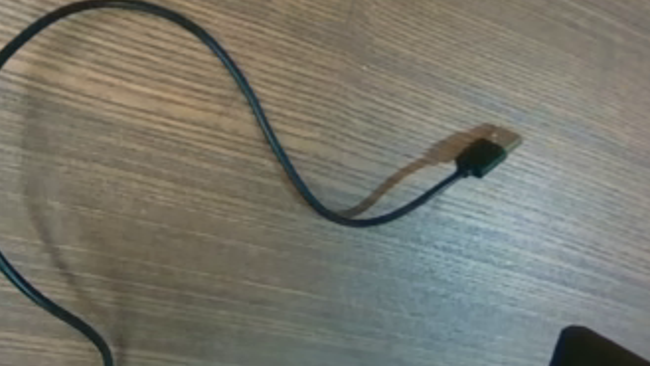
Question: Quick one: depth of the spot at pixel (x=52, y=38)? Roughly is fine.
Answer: 21 centimeters.

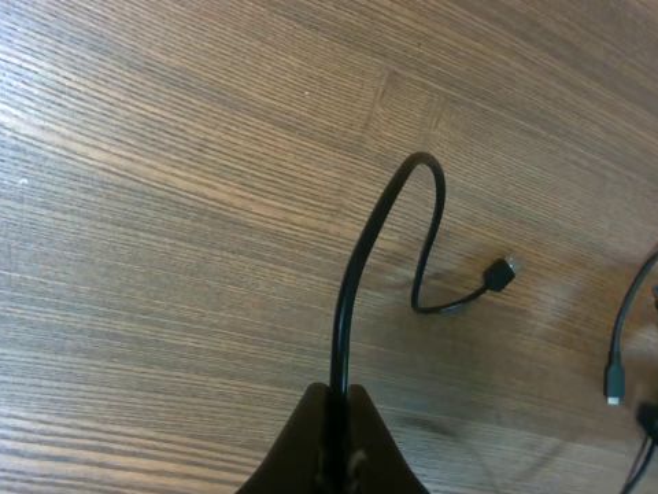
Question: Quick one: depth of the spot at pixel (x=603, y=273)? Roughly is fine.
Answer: 30 centimeters.

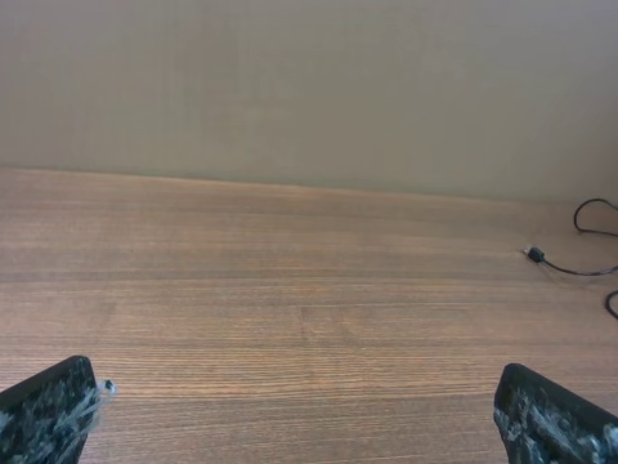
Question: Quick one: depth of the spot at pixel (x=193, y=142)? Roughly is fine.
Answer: 59 centimeters.

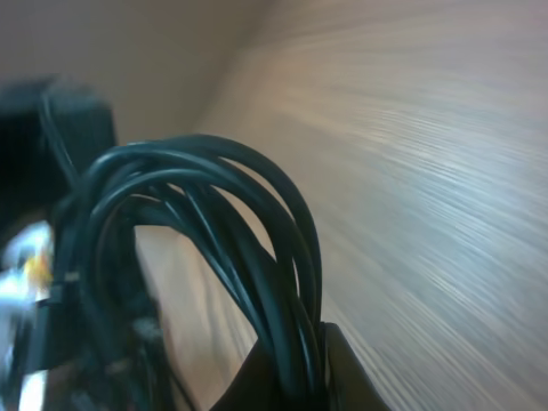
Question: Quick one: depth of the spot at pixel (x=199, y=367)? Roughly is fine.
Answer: 42 centimeters.

